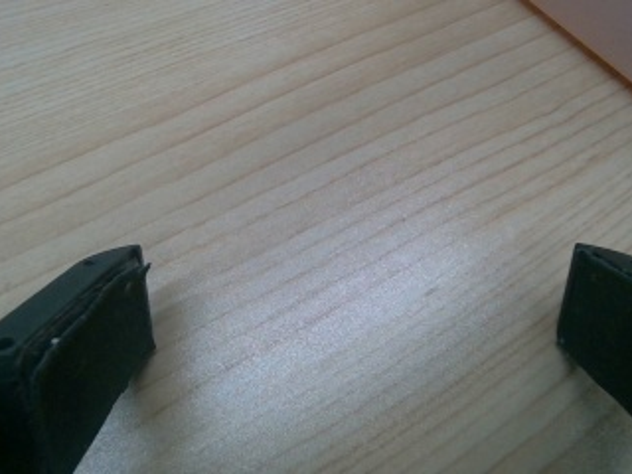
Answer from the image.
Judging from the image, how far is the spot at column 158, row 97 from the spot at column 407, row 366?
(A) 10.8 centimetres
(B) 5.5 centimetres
A

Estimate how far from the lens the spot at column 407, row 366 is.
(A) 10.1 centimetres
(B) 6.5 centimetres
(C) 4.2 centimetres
A

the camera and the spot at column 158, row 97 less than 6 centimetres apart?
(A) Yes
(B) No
B

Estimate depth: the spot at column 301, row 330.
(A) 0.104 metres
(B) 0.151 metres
A

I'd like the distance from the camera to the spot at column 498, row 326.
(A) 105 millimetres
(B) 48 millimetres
A

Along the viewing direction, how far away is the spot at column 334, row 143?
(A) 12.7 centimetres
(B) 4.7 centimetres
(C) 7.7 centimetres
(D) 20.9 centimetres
A

